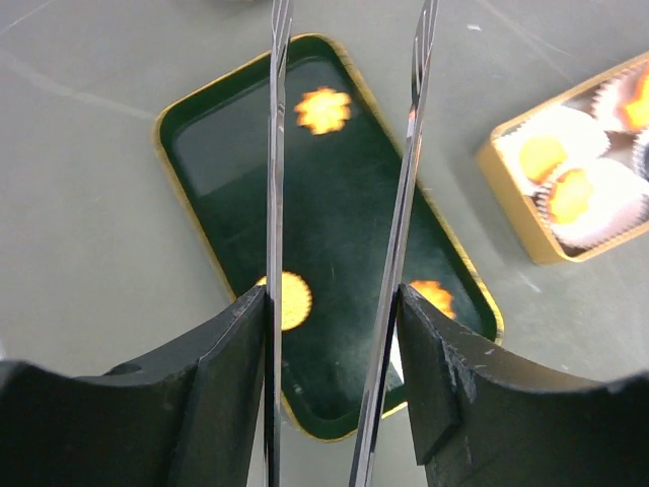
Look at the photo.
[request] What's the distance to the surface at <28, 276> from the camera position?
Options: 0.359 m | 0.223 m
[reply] 0.359 m
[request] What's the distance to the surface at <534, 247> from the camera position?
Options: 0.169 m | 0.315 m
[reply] 0.315 m
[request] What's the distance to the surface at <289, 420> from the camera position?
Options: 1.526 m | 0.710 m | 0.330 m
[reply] 0.330 m
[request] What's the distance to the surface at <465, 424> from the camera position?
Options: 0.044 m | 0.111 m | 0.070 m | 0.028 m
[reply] 0.070 m
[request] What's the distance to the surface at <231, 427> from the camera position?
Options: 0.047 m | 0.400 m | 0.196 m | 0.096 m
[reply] 0.096 m
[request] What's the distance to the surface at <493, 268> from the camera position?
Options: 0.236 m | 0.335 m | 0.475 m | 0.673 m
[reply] 0.335 m
